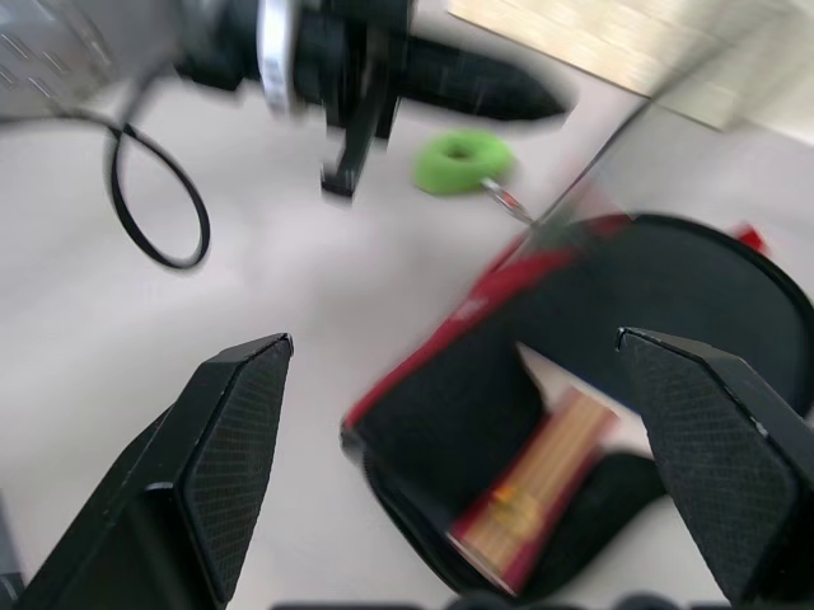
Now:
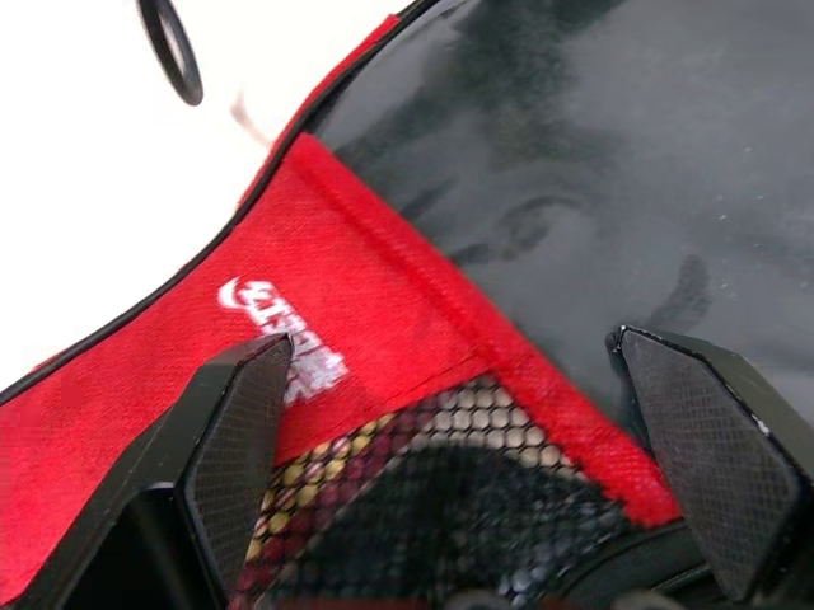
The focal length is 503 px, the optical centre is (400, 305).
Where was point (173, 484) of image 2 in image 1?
on the gripper
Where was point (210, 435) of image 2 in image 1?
on the gripper
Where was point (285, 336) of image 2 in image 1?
on the gripper
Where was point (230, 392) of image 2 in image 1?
on the gripper
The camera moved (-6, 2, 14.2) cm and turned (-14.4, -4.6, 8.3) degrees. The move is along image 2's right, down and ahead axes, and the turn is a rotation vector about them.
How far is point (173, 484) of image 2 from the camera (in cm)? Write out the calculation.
In image 1: it moves with the camera, so can't triangulate
Estimated depth ≈ 5.8 cm
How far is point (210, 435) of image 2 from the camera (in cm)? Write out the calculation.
In image 1: it moves with the camera, so can't triangulate
Estimated depth ≈ 6.6 cm
